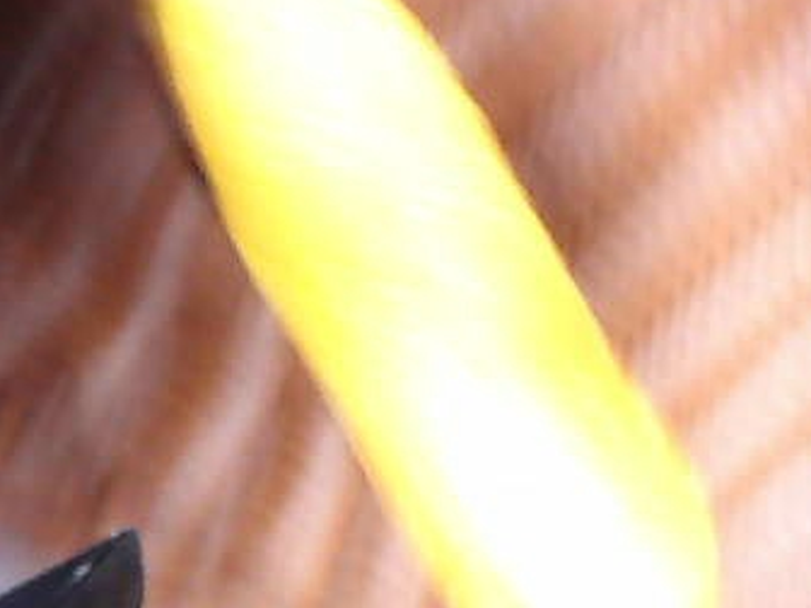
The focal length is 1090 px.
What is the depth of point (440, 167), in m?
0.188
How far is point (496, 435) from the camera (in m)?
0.191
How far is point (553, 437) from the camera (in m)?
0.194
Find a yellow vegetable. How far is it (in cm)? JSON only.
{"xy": [549, 503], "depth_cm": 19.4}
